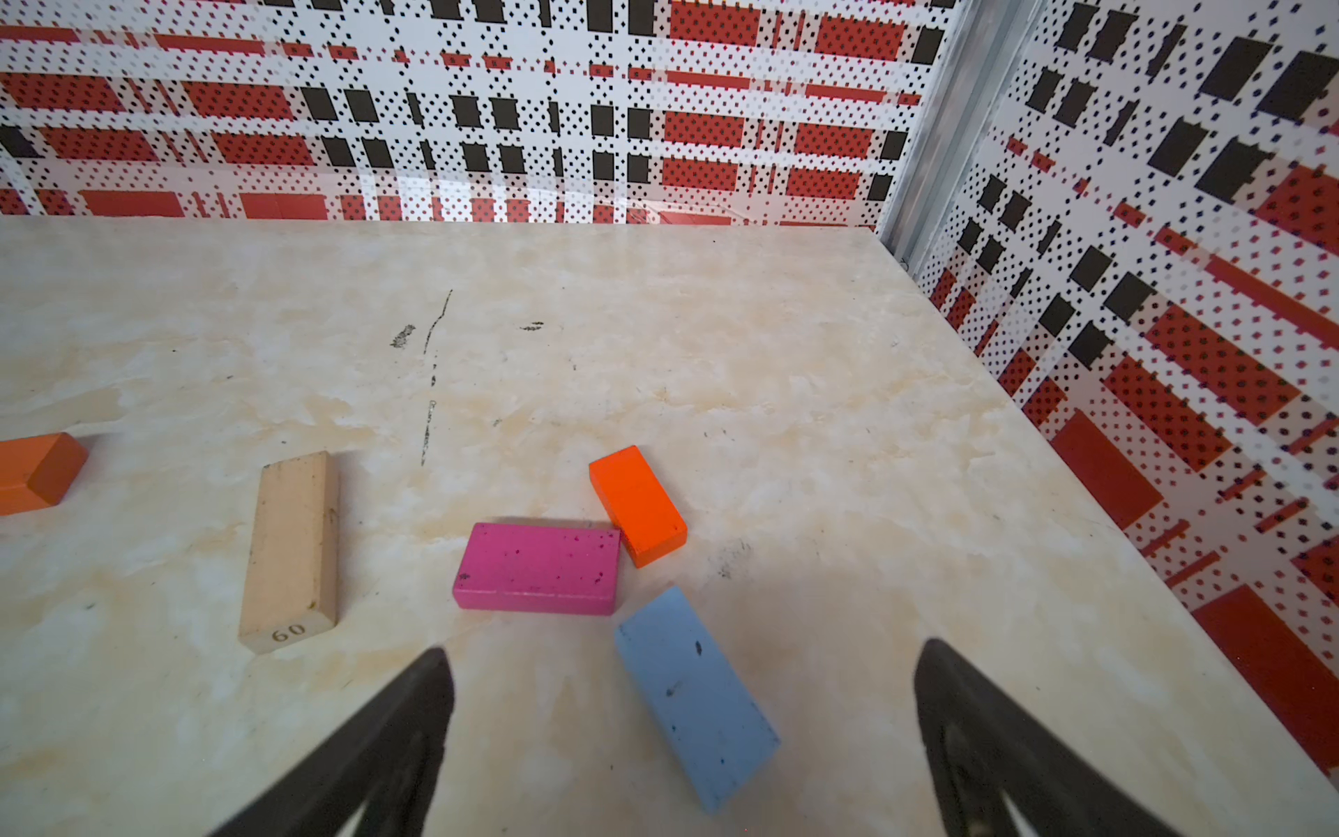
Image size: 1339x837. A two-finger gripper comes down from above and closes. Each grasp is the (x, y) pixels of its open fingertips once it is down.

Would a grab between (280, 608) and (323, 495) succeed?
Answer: No

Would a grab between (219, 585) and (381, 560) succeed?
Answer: Yes

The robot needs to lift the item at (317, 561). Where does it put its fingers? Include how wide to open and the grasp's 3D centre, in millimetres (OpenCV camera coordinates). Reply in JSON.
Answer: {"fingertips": [[231, 567], [370, 527]], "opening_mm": 49, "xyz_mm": [-152, 52, 193]}

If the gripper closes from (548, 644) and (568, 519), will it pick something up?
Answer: Yes

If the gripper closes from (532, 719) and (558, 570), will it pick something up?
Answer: No

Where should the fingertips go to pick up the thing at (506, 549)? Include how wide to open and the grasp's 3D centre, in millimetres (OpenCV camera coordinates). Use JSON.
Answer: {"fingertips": [[530, 641], [554, 519]], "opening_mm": 50, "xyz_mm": [-54, 63, 193]}

